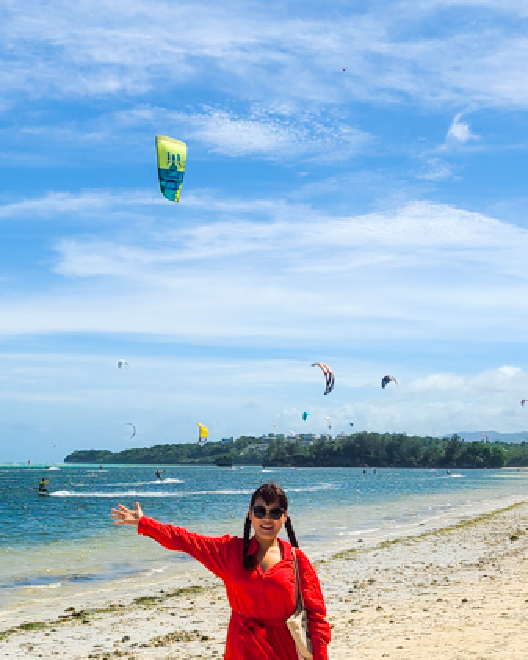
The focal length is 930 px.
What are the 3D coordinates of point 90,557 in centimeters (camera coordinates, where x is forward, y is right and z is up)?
(3146, -583, -753)

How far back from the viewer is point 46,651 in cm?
1439

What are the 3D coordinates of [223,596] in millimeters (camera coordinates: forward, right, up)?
(20377, -904, -5654)

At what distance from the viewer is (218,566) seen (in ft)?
18.0

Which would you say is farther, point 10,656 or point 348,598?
point 348,598

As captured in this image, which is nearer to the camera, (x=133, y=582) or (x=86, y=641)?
(x=86, y=641)

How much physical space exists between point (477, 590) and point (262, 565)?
1459 cm

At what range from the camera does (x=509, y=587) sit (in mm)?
18872

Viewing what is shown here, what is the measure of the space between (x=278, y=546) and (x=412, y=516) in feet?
157

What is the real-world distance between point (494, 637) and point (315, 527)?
30546mm

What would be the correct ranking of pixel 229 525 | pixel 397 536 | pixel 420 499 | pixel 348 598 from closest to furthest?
pixel 348 598 < pixel 397 536 < pixel 229 525 < pixel 420 499

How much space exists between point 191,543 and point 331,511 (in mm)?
53669

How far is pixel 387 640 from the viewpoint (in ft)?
43.9

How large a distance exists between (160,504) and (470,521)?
116 ft

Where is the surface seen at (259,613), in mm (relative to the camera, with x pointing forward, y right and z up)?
(5314, -35, -1564)

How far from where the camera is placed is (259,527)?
5.34 m

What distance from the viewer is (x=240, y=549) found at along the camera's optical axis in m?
5.42

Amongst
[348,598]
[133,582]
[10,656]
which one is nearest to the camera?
[10,656]

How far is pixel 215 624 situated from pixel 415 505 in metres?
50.7

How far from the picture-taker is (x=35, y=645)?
15.0 metres

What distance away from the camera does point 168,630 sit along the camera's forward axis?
15905 mm

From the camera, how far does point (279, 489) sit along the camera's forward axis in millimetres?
5269

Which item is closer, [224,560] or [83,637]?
[224,560]
